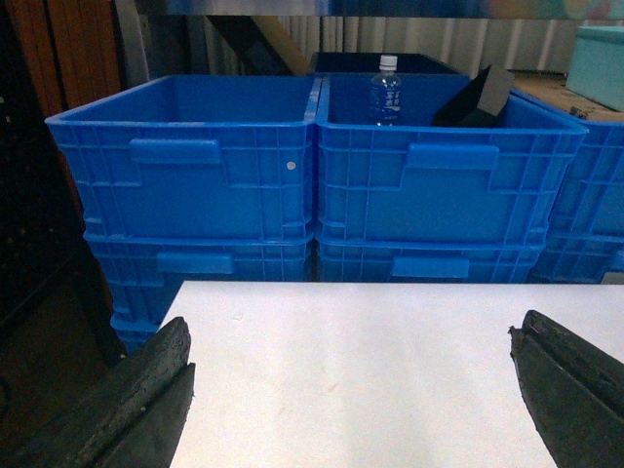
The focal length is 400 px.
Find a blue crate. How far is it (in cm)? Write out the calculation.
Location: (176, 156)
Opposite edges: (66, 156), (315, 158)
Size in pixels = √((315 - 66)² + (158 - 156)²) = 249 px
True size ≈ 30.0 cm
Depth = focal length × true size / size in pixels = 400 × 30.0 / 249 = 48.2 cm
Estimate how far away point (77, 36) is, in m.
0.768
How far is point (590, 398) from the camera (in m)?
0.076
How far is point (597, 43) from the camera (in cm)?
62.0
